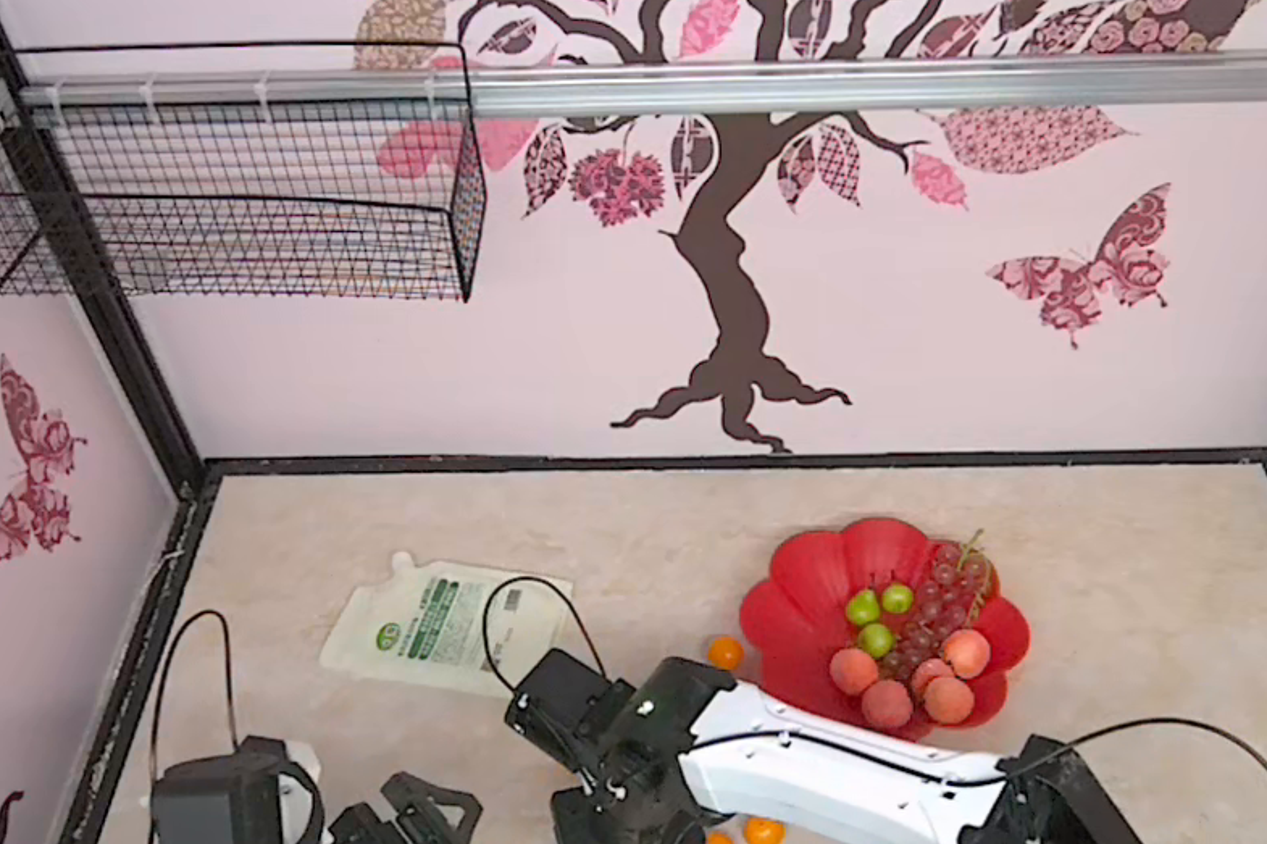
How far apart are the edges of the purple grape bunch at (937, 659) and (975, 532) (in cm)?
12.5
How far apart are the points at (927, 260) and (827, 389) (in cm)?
17.8
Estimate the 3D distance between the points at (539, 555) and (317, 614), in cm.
21.8
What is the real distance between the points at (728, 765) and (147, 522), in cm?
83.4
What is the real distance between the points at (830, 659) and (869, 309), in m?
0.362
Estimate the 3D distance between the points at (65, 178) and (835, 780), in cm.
82.6
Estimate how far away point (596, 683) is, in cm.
75.1
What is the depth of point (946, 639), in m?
1.043
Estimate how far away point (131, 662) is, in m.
1.141
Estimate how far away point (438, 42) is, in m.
0.925
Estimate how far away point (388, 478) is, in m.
1.247
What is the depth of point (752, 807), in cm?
65.8
